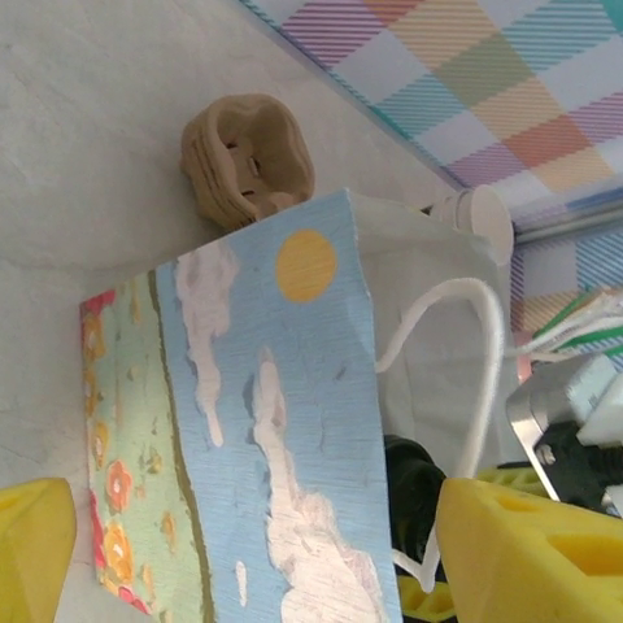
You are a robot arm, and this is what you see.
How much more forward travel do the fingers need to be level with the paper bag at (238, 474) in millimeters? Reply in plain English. Roughly 114mm.
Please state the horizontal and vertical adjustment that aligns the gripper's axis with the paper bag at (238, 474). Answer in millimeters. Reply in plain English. Move 7mm to the left and 101mm down.
